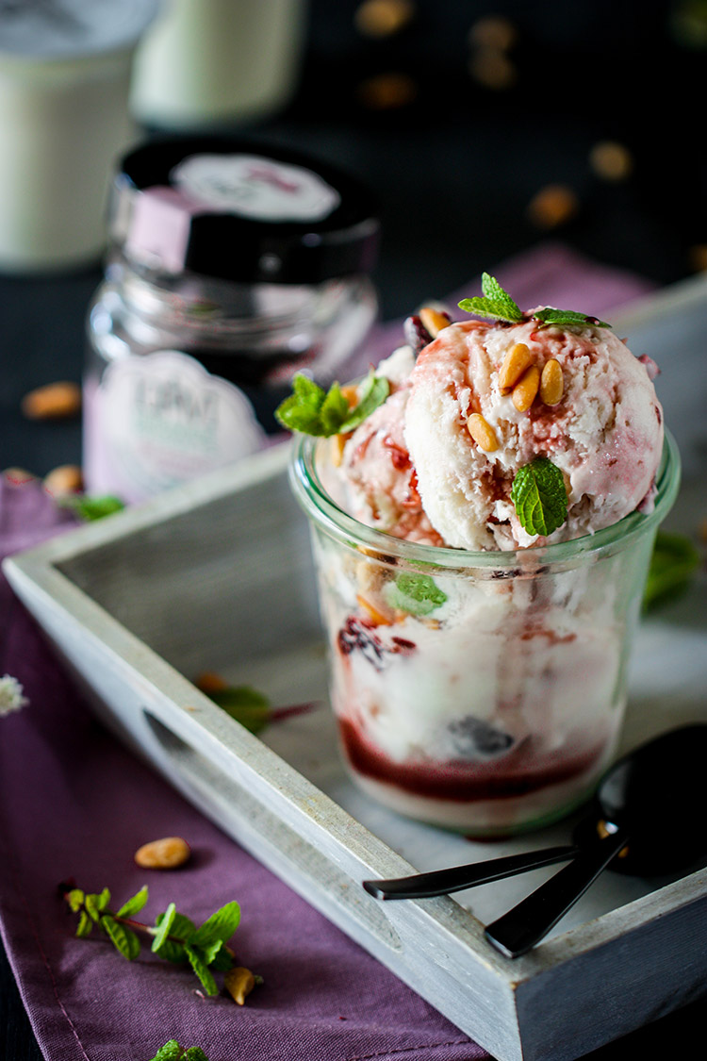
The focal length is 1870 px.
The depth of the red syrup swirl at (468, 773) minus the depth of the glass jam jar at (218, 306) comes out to -94 mm.
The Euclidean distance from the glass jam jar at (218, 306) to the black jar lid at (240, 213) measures 30 mm.
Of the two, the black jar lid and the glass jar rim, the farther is the black jar lid.
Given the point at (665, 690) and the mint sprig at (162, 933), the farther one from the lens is the point at (665, 690).
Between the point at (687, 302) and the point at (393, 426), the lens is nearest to the point at (393, 426).
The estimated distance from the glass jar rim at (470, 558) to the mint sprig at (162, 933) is 115 mm.
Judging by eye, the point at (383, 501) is 437 mm from the camera.
